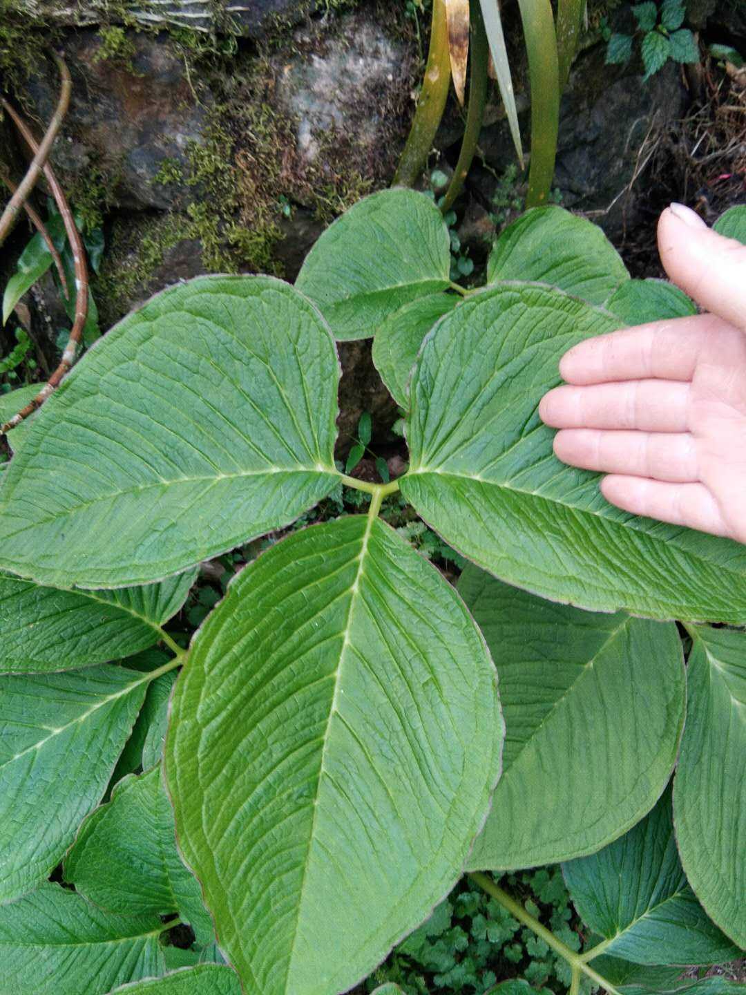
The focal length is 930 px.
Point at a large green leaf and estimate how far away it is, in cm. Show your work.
Position in the image: (575, 721)
Edge pixels: (566, 859), (575, 608)
Apparent span = √((575 − 566)² + (859 − 608)²) = 251 px
Physical span ≈ 13.0 cm
Depth = focal length × physical span ÷ apparent span = 930 × 13.0 ÷ 251 = 48.2 cm
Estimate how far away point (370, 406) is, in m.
0.69
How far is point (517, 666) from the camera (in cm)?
48.9
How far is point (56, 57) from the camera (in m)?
0.54
